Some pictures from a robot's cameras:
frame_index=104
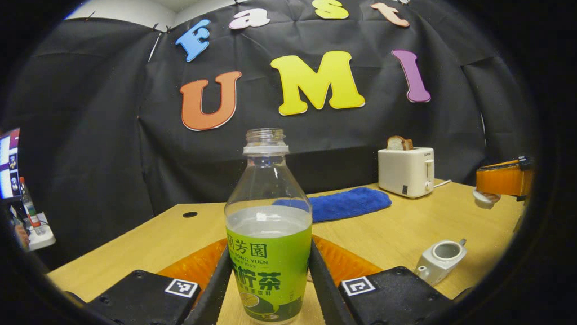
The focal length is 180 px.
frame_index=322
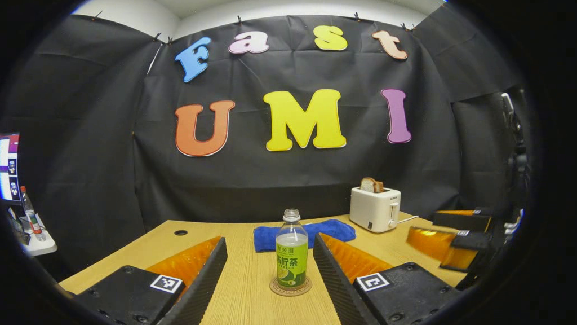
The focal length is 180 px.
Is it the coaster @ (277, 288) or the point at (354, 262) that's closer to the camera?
The point at (354, 262)
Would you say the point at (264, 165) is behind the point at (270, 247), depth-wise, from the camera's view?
Yes
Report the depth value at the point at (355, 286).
68 mm
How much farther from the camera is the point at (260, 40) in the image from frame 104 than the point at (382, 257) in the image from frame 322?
231 mm
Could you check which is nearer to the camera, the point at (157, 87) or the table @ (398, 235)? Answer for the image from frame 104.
The table @ (398, 235)
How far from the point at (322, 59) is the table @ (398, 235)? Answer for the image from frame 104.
676 mm
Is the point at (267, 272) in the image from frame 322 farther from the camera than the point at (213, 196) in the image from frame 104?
No
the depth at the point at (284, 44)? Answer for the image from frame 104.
577 mm
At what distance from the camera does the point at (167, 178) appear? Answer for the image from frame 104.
617 mm
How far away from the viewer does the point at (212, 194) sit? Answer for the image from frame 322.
642 mm
